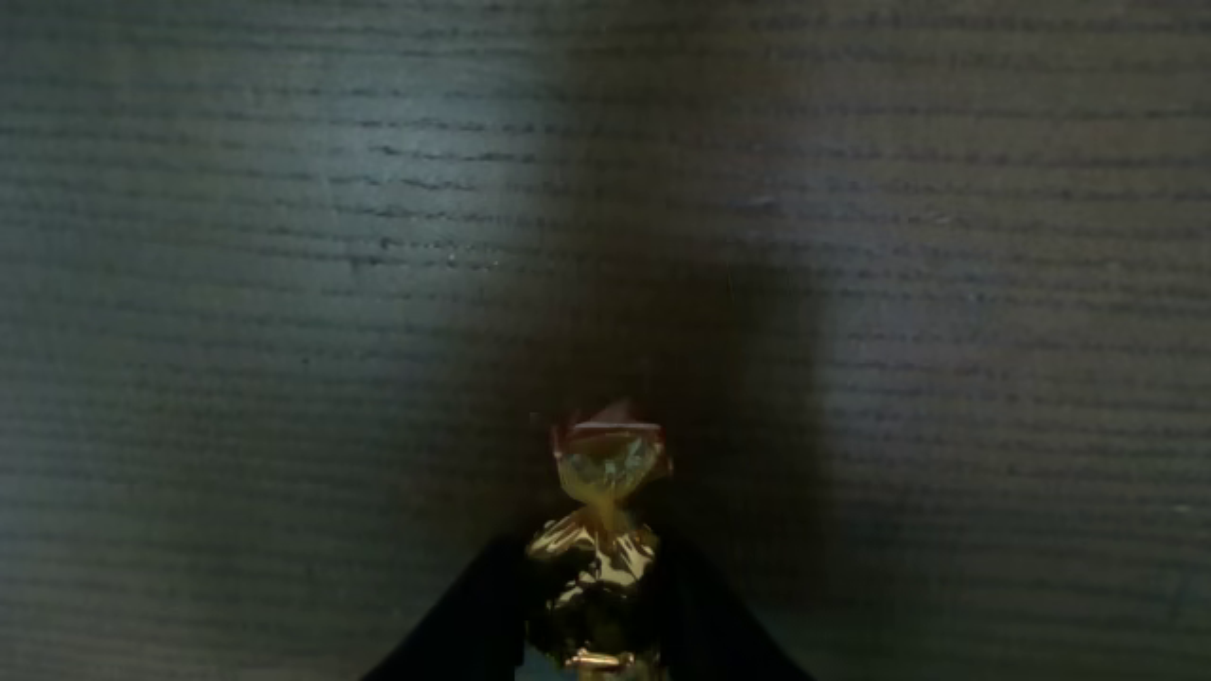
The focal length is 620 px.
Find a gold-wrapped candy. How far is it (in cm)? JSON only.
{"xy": [591, 625], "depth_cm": 8.1}
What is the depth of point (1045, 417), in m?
0.09
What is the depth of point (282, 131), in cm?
8.6
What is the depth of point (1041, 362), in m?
0.09
